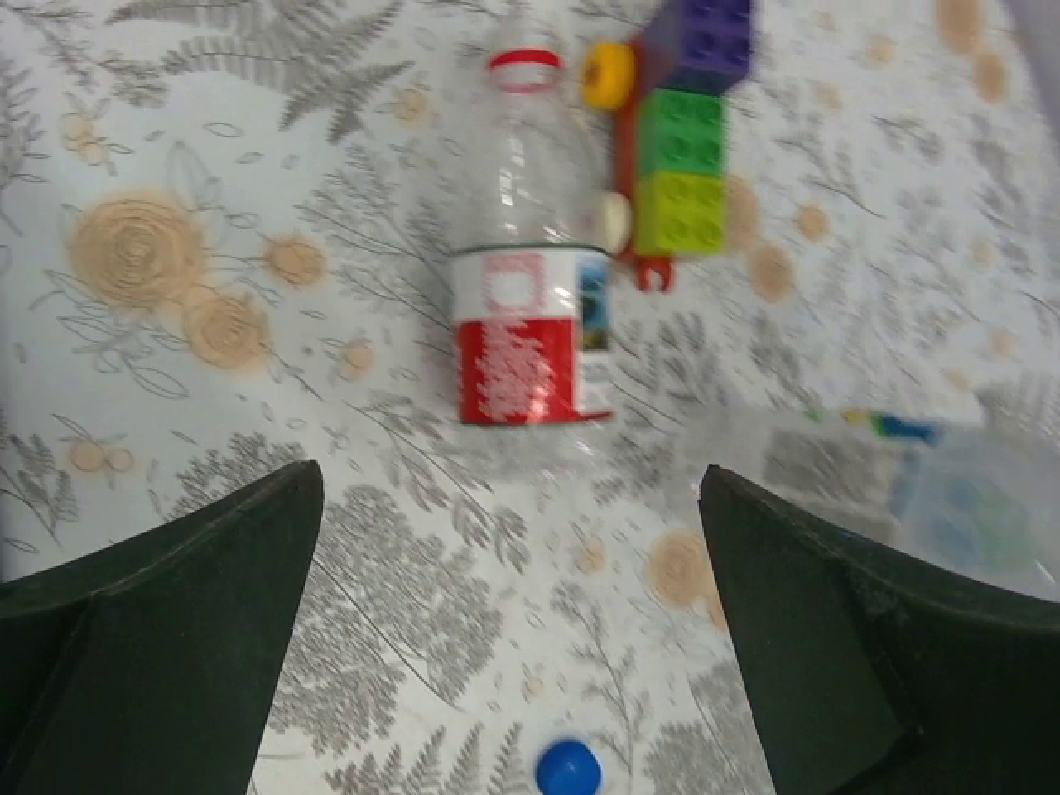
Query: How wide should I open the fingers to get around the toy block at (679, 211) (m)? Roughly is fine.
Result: Approximately 0.04 metres
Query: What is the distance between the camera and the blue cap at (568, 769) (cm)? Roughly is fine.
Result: Approximately 31 centimetres
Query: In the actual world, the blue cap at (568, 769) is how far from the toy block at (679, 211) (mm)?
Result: Approximately 260 millimetres
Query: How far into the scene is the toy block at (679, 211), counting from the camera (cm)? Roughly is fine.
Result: Approximately 27 centimetres
